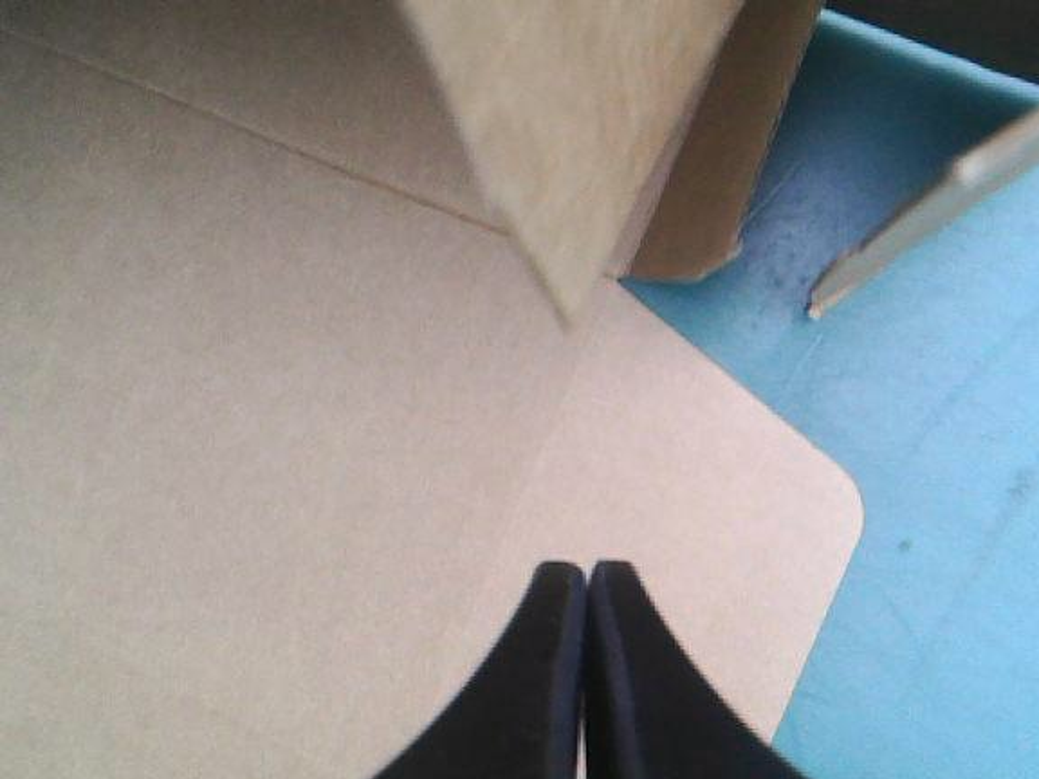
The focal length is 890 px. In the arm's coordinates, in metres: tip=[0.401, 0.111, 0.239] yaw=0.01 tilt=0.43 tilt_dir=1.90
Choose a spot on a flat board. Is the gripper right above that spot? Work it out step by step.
Flat board: pixel (273, 453)
Spot straight below the gripper: (647, 514)
Gap right in the image: about -0.126 m
Gap up in the image: about 0.016 m
Image right, in the arm's axes = (cos(yaw), sin(yaw)) = (cos(0.01), sin(0.01)) = (1.000, 0.010)
Image up, in the arm's axes = (-sin(yaw), cos(yaw)) = (-0.010, 1.000)
Move = gap right * image right + gap up * image up = -0.126 * (1.000, 0.010) + 0.016 * (-0.010, 1.000) = (-0.126, 0.015) m
Target = tip + move = (0.401, 0.111) + (-0.126, 0.015) = (0.275, 0.126) m
Distance to move = sqrt((-0.126)^2 + 0.015^2) = 0.127 m
Lined up (within 0.02 m)? 0.127 >= 0.02, so no
